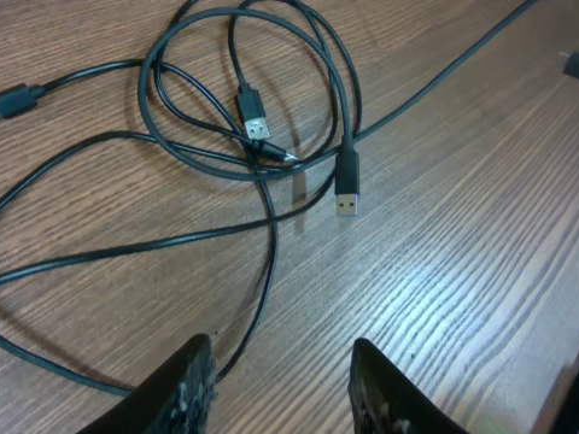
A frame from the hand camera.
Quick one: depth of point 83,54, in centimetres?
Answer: 19.7 centimetres
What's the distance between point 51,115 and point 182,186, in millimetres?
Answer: 70 millimetres
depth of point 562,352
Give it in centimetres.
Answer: 36.5 centimetres
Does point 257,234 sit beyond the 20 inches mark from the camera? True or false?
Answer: false
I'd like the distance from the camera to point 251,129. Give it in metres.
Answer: 0.236 metres
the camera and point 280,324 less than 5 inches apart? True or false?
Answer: false
